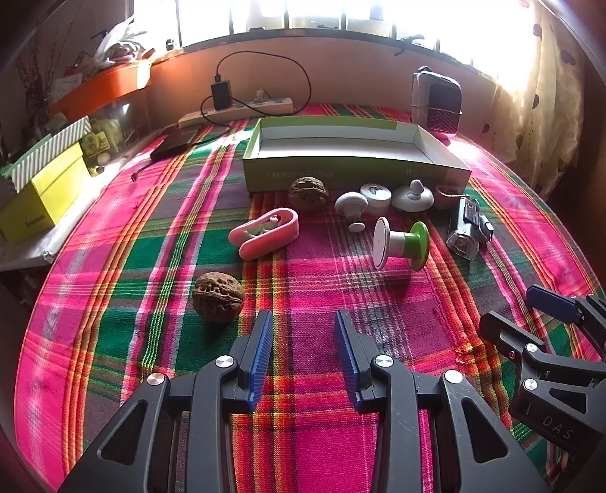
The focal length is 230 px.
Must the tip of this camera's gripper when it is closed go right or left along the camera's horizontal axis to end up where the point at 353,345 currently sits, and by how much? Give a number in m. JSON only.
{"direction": "right", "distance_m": 0.020}

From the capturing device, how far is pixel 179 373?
0.105 m

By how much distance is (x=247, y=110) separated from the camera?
41.0 centimetres

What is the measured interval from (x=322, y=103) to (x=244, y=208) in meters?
0.484

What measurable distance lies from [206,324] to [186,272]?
47mm

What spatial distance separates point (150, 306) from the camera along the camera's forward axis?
0.133m

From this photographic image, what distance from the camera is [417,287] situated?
0.463ft

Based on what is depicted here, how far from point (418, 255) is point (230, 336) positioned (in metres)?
0.123

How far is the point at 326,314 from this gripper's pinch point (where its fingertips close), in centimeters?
1.4

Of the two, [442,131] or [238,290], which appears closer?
[238,290]

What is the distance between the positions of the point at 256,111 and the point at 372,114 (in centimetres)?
26.0

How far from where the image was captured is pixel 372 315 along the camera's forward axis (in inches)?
5.10

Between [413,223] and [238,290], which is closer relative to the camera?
[238,290]

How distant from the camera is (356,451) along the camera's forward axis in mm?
79

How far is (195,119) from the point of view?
15.65 inches

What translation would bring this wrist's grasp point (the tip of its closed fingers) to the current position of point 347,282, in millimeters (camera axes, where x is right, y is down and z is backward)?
(28, -19, -15)

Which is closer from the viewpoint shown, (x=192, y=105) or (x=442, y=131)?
(x=442, y=131)

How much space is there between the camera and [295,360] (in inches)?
4.45

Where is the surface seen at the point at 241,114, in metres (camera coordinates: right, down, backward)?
(-0.131, -0.302, -0.413)

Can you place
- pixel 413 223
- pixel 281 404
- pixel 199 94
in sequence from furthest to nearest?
pixel 199 94 > pixel 413 223 > pixel 281 404

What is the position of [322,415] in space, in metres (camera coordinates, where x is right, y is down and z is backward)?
(0.009, 0.075, -0.093)

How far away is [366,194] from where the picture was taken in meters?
0.179

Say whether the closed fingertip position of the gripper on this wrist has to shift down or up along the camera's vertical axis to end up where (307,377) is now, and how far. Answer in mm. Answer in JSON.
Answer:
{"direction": "down", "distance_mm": 25}

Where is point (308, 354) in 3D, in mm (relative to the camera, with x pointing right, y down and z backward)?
(3, 51, -115)

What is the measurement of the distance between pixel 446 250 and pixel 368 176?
9.7 centimetres

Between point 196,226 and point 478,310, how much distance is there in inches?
9.09

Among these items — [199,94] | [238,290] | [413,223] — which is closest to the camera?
[238,290]
